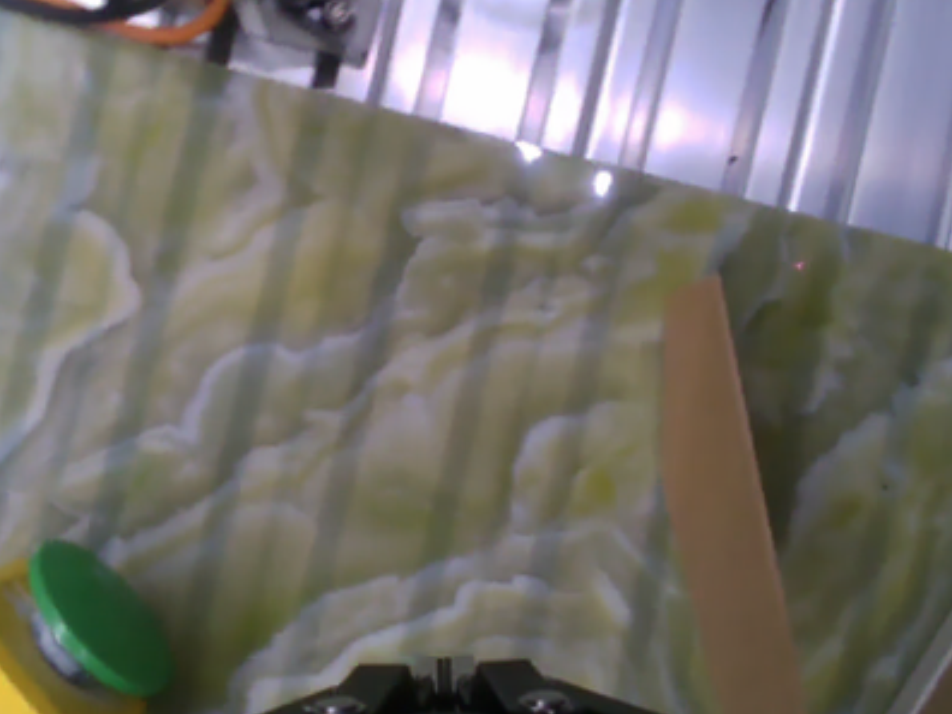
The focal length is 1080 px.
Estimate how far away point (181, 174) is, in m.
0.398
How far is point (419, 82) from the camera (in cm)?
40.4
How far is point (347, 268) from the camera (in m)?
0.400
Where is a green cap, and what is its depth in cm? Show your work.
Location: (104, 626)
Opposite edges: (34, 554), (165, 685)
Span in pixels = √((165 − 34)² + (685 − 554)²) = 185 px
Actual span ≈ 6.0 cm
Depth = focal length × actual span / span in pixels = 1080 × 6.0 / 185 = 35.0 cm
